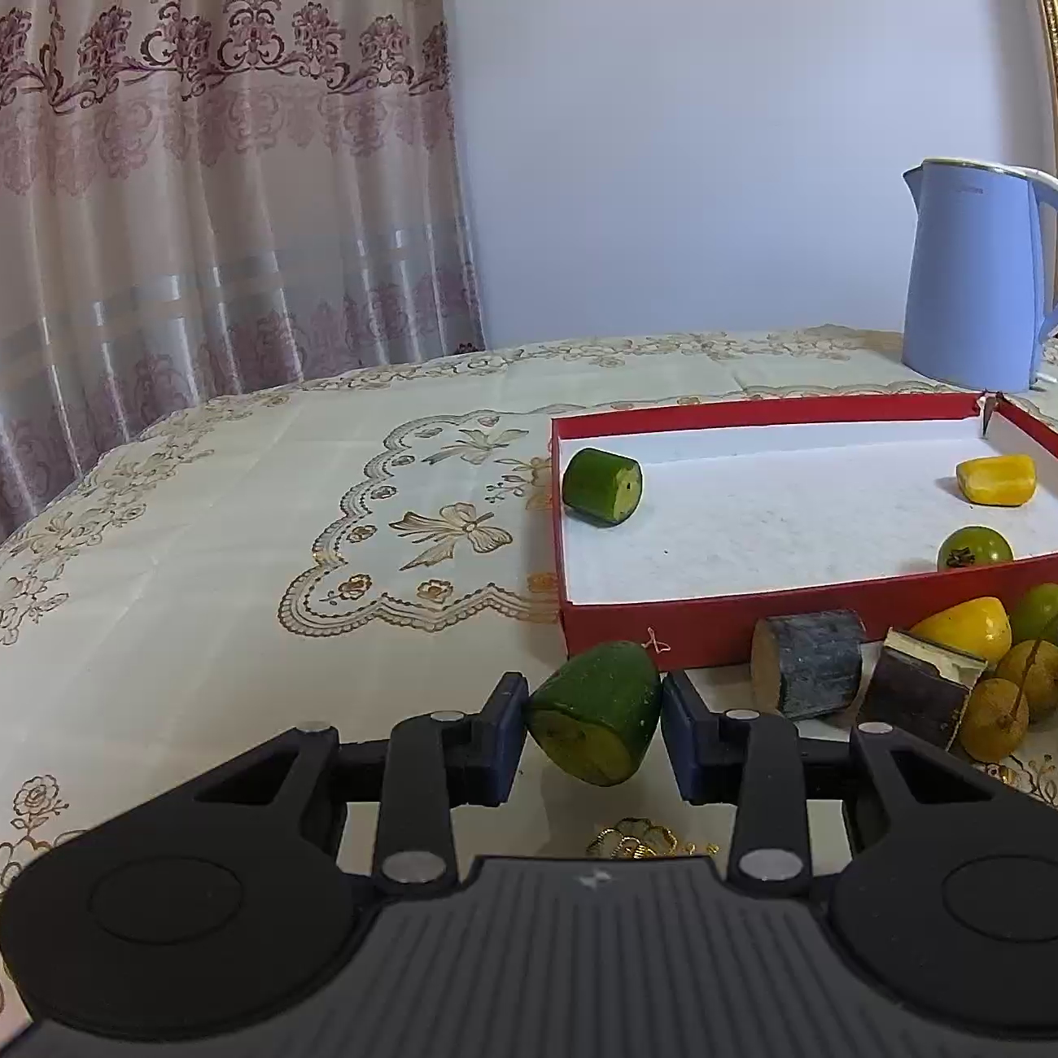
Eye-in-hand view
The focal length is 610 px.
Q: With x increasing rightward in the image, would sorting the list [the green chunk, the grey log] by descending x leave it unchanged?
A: no
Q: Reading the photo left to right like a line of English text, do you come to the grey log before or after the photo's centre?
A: after
